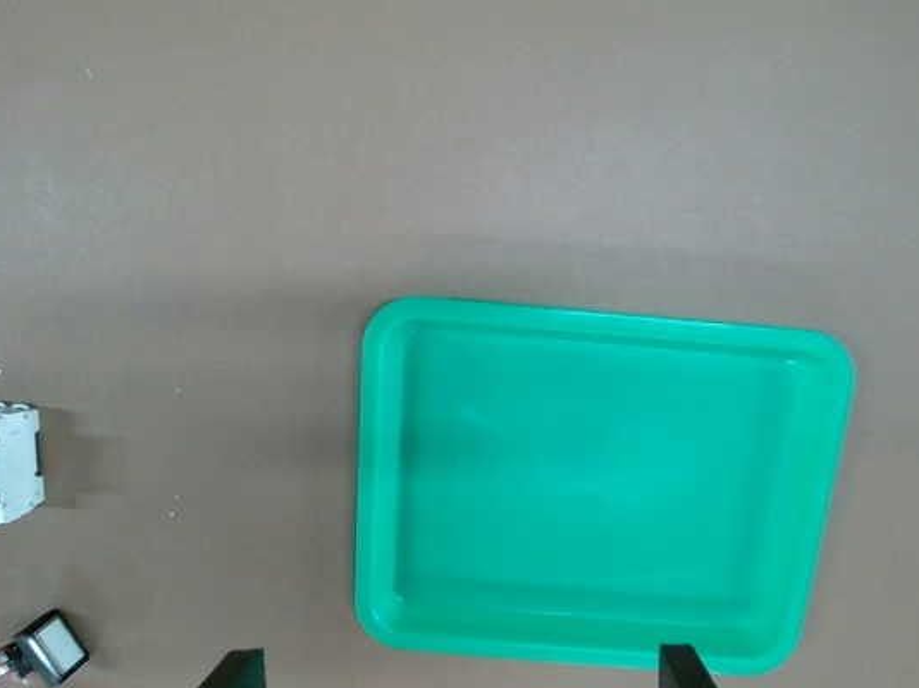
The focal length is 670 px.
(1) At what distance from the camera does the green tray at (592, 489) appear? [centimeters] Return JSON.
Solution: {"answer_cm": 49.5}
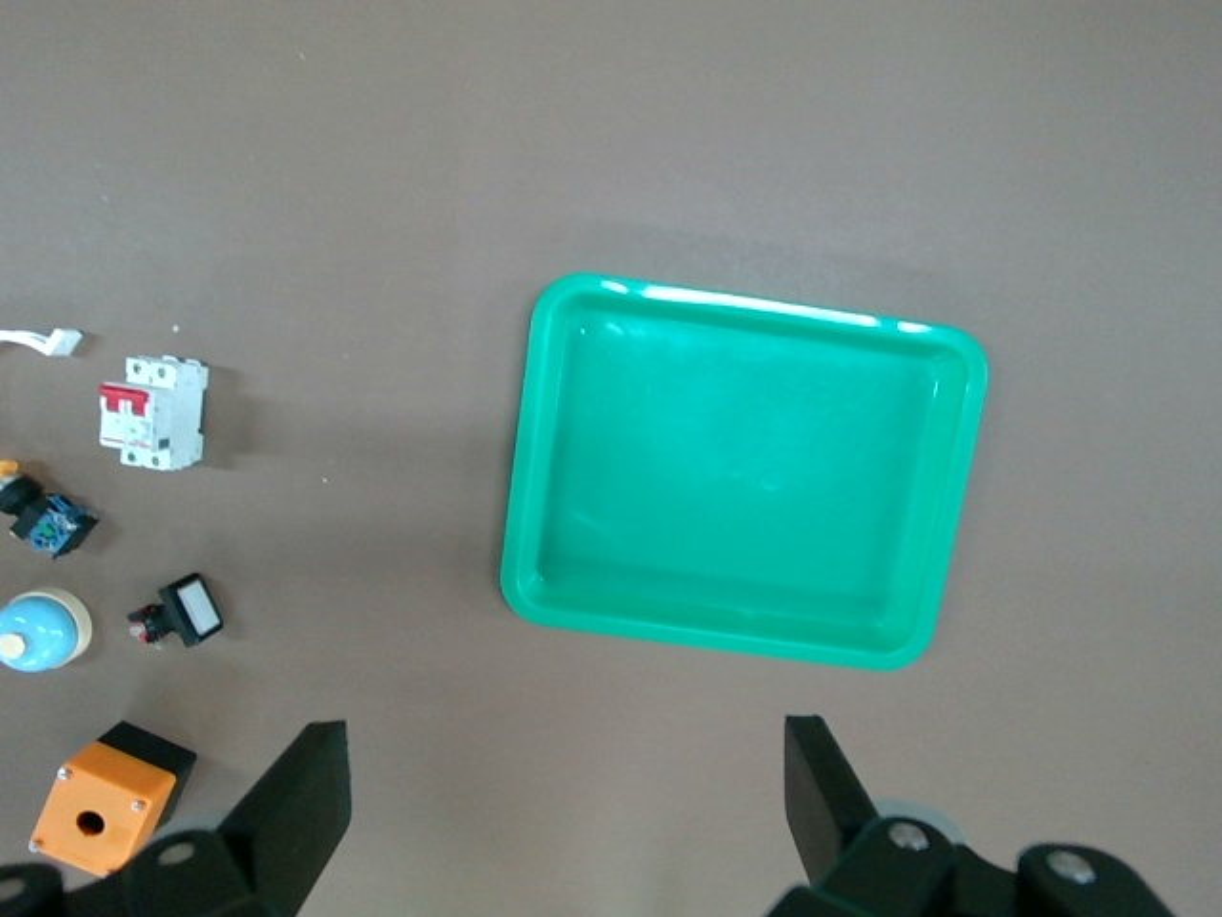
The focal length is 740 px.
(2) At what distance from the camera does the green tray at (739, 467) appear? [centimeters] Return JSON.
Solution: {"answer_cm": 56.9}
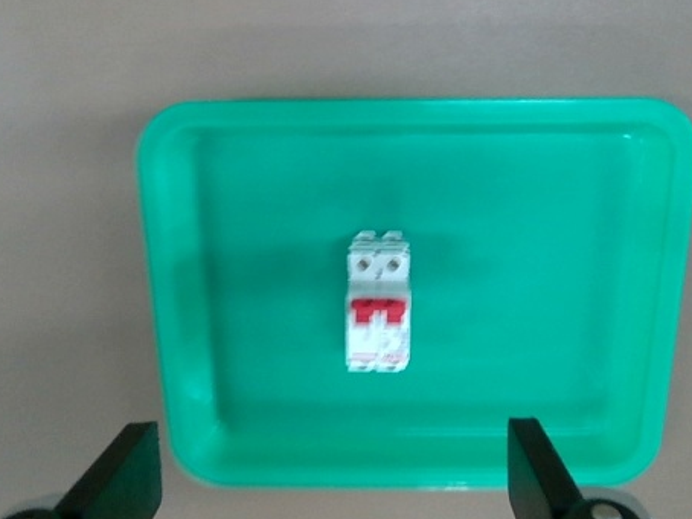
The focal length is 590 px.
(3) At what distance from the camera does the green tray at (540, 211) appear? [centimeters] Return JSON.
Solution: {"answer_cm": 38.2}
